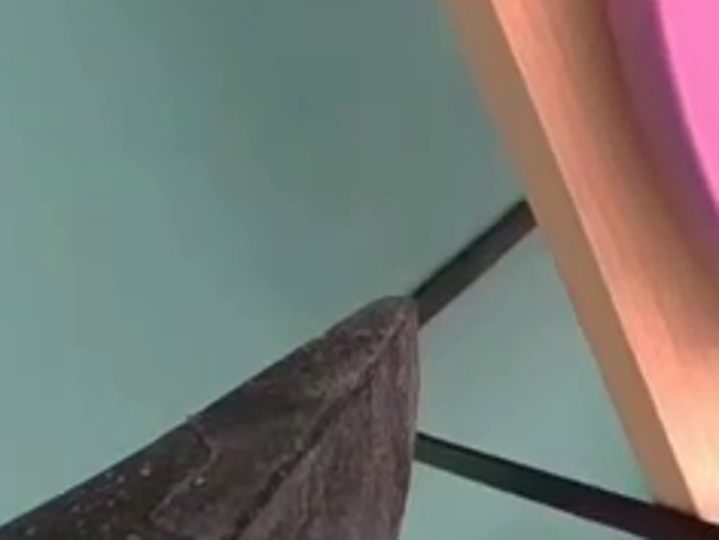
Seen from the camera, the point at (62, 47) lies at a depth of 26.4 cm.
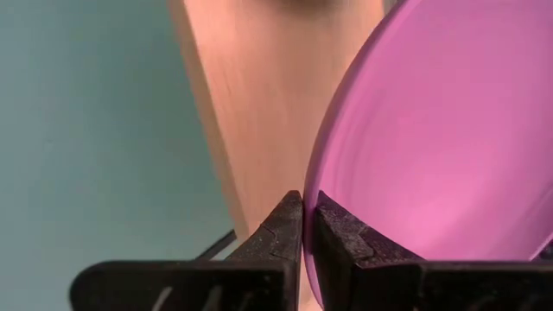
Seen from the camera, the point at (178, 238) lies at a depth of 26.2 cm.
